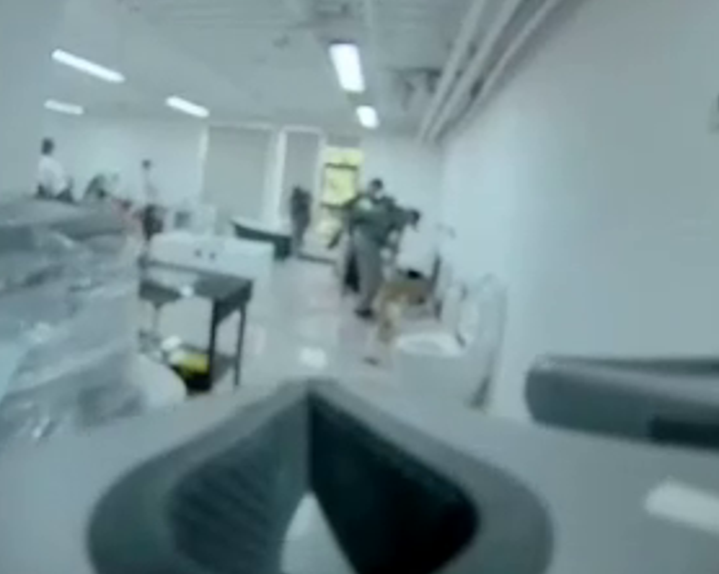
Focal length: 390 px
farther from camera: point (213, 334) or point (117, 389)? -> Point (213, 334).
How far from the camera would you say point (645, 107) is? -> 43.3 inches.
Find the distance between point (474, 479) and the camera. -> 2.6 inches.
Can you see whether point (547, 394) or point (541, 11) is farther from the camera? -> Point (541, 11).
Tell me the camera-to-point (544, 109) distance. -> 79.9 inches.
